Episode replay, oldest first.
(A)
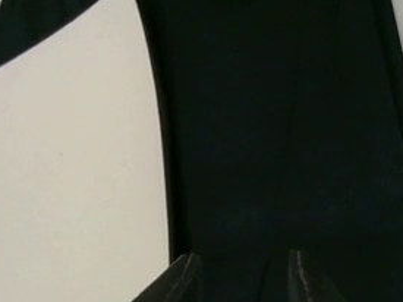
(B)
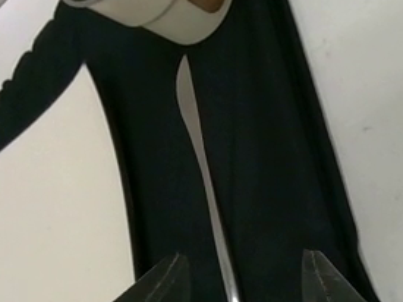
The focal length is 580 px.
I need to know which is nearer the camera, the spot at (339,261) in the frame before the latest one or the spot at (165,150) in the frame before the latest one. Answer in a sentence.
Pretty sure it's the spot at (339,261) in the frame before the latest one.
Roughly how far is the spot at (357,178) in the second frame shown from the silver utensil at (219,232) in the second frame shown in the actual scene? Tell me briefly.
Looks like 3.5 inches.
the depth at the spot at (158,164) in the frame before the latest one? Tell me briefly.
Looks like 13.8 inches.
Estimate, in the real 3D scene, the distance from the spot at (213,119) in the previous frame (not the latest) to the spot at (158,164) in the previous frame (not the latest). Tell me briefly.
About 1.7 inches, straight-line.
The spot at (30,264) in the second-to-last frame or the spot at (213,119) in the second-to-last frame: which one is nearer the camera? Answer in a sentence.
The nearer one is the spot at (213,119) in the second-to-last frame.
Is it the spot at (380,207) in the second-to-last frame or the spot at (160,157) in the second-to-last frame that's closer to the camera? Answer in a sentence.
Pretty sure it's the spot at (380,207) in the second-to-last frame.
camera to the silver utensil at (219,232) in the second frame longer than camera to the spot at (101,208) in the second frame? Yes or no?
No.
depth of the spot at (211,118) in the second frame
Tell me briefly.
Estimated at 13.9 inches.
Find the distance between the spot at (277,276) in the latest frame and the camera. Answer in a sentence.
It's 11.6 inches away.
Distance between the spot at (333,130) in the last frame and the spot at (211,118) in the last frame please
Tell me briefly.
Straight line: 3.3 inches.
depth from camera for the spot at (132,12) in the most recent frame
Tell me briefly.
Depth: 12.9 inches.
